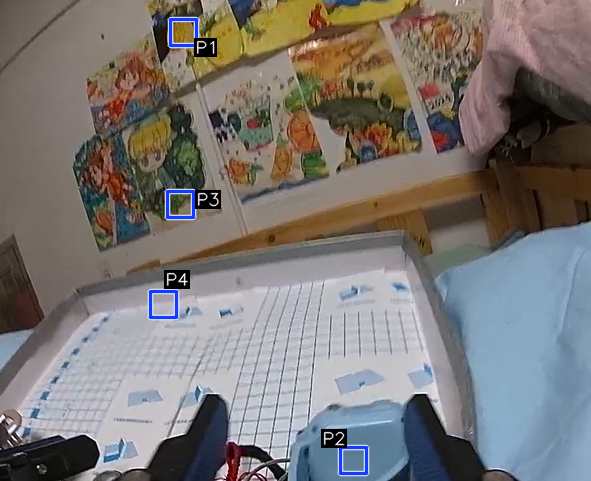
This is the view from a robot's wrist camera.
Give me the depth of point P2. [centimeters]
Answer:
roughly 12.6 cm
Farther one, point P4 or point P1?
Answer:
point P1
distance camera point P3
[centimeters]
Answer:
roughly 113.2 cm
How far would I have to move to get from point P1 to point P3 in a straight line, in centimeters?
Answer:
roughly 52.6 cm
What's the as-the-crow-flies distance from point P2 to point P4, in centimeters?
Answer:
roughly 28.1 cm
